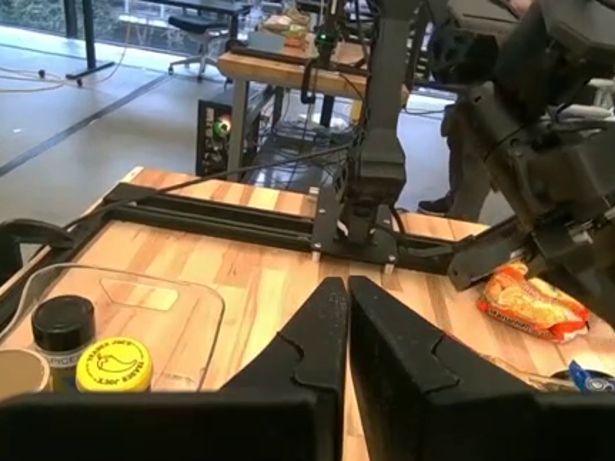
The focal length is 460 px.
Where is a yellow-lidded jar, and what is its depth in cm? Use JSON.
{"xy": [116, 363], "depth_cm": 31.4}
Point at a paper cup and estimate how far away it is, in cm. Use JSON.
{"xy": [6, 374], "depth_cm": 30.0}
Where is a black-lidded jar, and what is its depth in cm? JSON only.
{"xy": [63, 314], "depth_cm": 35.3}
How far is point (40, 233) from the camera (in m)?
0.567
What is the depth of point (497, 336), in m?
0.578
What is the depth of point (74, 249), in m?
0.590
